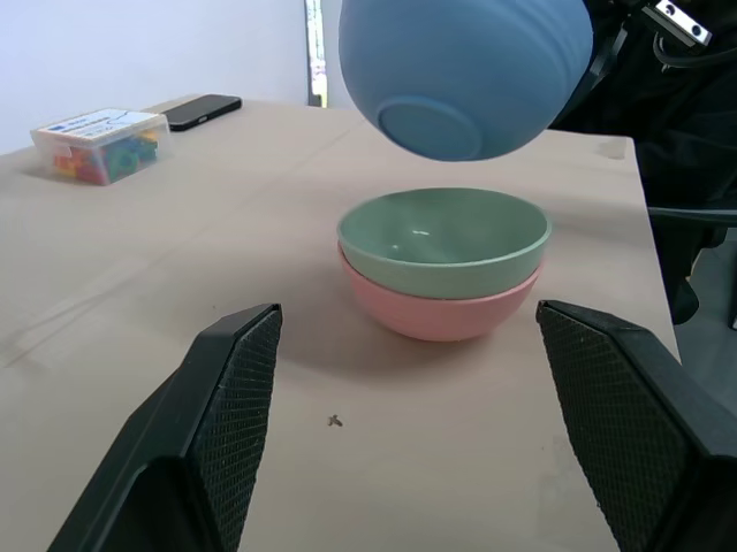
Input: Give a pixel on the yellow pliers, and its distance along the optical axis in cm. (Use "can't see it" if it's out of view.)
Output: can't see it
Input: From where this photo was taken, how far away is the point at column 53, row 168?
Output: 58.7 centimetres
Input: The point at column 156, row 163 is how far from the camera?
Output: 61.3 centimetres
